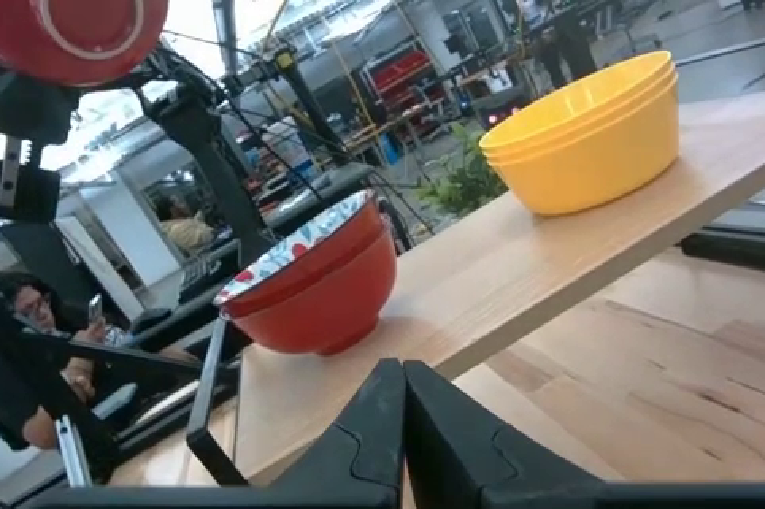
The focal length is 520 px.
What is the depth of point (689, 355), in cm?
37.5
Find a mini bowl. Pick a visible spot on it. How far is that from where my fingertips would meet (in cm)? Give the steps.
Where the fingertips would meet: at (401, 375), depth ≈ 10.9 cm
Mini bowl: at (319, 322), depth ≈ 28.1 cm
Forward = object depth − fingertip depth = 28.1 − 10.9 = 17.2 cm
Right of the fingertips ≈ -2.8 cm
Down from the fingertips ≈ 0.0 cm
Distance = √(forward² + right² + down²) = √(17.2² + (-2.8)² + 0.0²) = 17.4 cm
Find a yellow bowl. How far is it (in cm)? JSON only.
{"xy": [580, 175], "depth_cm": 29.6}
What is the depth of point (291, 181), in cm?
154.4
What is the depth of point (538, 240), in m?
0.313
